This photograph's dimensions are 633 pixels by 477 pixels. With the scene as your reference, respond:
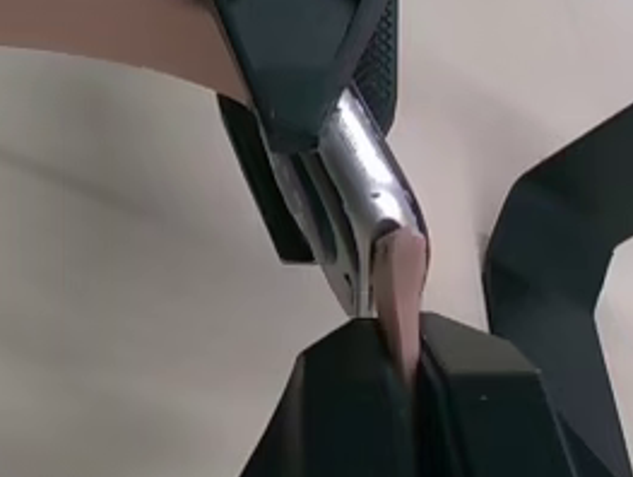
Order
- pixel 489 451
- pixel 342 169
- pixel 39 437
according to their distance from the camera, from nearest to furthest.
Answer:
1. pixel 489 451
2. pixel 342 169
3. pixel 39 437

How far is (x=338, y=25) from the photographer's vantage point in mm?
94

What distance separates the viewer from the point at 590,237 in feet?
1.00

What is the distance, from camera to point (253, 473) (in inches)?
2.94

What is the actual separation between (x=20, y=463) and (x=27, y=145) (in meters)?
0.07

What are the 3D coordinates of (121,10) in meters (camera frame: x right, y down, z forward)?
(-0.022, -0.026, 0.108)

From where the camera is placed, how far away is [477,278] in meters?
0.28

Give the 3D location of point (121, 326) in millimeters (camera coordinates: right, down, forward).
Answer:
(-38, 17, 182)

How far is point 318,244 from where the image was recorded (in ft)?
0.33

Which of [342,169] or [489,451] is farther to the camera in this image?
[342,169]

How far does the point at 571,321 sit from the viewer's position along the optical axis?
293 mm

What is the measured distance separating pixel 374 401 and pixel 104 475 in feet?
0.34

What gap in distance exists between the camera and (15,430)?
0.16 meters

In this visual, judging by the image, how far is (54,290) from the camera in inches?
6.94

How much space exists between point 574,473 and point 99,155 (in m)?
0.15

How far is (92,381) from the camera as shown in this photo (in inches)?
6.74

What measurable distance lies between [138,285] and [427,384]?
0.392 ft

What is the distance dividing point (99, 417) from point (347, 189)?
0.09 meters

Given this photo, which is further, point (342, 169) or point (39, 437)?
point (39, 437)

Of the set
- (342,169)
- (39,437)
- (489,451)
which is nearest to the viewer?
(489,451)

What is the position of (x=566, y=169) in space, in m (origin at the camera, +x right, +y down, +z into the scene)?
(0.075, -0.020, 0.287)
